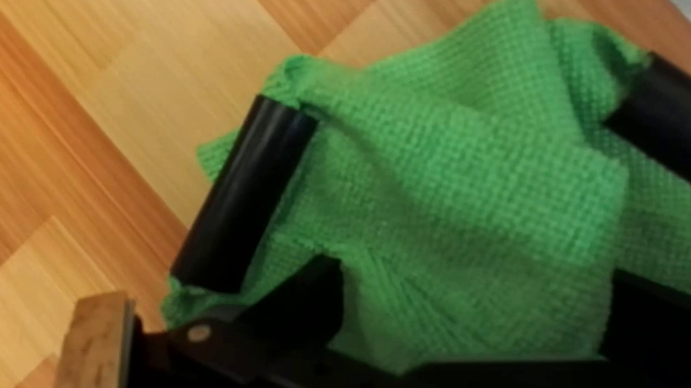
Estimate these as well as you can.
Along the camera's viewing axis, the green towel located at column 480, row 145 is 129 millimeters out.
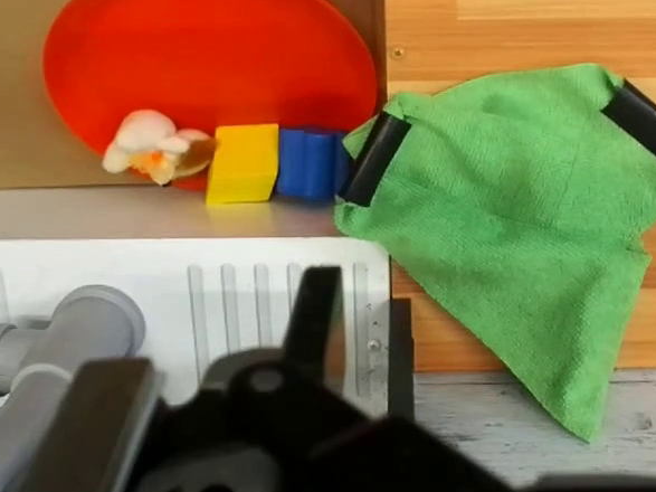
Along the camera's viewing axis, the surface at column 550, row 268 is 445 millimeters out.
